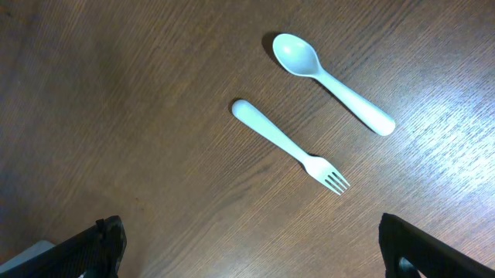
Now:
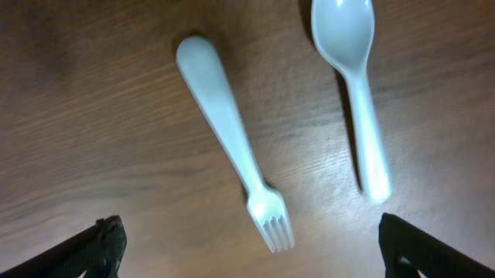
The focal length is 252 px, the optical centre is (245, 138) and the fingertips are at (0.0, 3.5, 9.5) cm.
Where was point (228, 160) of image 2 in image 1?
[283, 151]
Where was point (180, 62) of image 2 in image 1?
[236, 115]
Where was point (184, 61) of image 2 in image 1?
[237, 112]
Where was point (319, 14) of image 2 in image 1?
[281, 58]
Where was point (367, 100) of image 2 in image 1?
[336, 82]
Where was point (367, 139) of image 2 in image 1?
[351, 100]
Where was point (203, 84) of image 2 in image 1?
[250, 119]
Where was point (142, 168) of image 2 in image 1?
[243, 177]
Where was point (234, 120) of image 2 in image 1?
[274, 128]
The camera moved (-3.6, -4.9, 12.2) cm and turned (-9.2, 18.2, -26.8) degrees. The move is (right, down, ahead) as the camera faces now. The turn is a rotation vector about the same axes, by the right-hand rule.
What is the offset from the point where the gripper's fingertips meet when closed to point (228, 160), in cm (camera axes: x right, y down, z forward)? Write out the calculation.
Same point in image 1: (283, 151)
Lens distortion: small
Corrected for the turn = (283, 151) rotated by (9.2, -18.2, 26.8) degrees = (204, 109)
Parallax in y = 109 - 160 = -51 px
Pixels from centre = 109 - 138 = -29 px
Depth = (focal length · move down - pixels from centre · move ahead) / parallax = (252 · (-4.9) - (-29) · 12.2) / (-51) = (-1234.8 - (-353.8)) / (-51) = -881 / (-51) = 17.3 cm
Right of the camera = (x - centre x) · depth / focal length = (228 - 245) · 17.3 / 252 = -1.2 cm
Down from the camera = (y - centre y) · depth / focal length = (160 - 138) · 17.3 / 252 = 1.5 cm
Offset = (right, down, depth) - fingertips = (-1.2, 1.5, 17.3) - (0.0, 3.5, 9.5) = (-1.2, -2.0, 7.8) cm
Is that point where the fingertips would close? no
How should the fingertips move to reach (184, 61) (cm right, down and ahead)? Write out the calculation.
Same point in image 1: (237, 112)
Lens distortion: small, but there's too little parallax to triangulate reliably
Estimated depth ≈ 13.7 cm
Right of the camera = (x - centre x) · depth / focal length = (184 - 245) · 13.7 / 252 = -3.3 cm
Down from the camera = (y - centre y) · depth / focal length = (61 - 138) · 13.7 / 252 = -4.2 cm
Offset = (right, down, depth) - fingertips = (-3.3, -4.2, 13.7) - (0.0, 3.5, 9.5) = (-3.3, -7.7, 4.2) cm
Is that point where the fingertips would close? no
